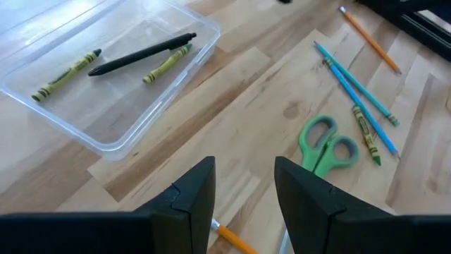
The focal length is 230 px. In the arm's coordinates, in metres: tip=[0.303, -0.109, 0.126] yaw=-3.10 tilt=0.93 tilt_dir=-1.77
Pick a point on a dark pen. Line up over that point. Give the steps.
Dark pen: at (141, 54)
Going straight down, the gripper lands at: (197, 217)
Offset right in the picture ≈ -0.083 m
Offset up in the picture ≈ 0.183 m
Picture right, in the arm's axes = (cos(yaw), sin(yaw)) = (cos(-3.10), sin(-3.10)) = (-0.999, -0.042)
Picture up, in the arm's axes = (-sin(yaw), cos(yaw)) = (0.042, -0.999)
Move = offset right × picture right + offset up × picture up = -0.083 × (-0.999, -0.042) + 0.183 × (0.042, -0.999) = (0.091, -0.179) m
Target = tip + move = (0.303, -0.109) + (0.091, -0.179) = (0.394, -0.288) m
Length of the move = √(0.091² + (-0.179)²) = 0.201 m
Already lined up (within 0.02 m)? 0.201 ≥ 0.02, so no
